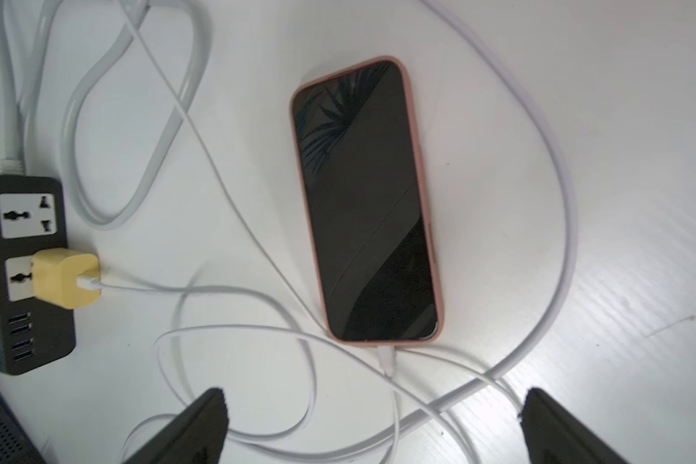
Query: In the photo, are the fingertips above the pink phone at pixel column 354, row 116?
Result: No.
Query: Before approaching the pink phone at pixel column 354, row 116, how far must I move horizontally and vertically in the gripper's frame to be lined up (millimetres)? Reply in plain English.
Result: To line the gripper up with the pink phone at pixel column 354, row 116 in its own frame, it should move 13 mm left and 64 mm up.
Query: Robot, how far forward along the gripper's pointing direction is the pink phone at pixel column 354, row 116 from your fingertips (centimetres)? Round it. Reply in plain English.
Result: Only counting the approach direction, the pink phone at pixel column 354, row 116 is forward of the fingertip plane by 13 cm.
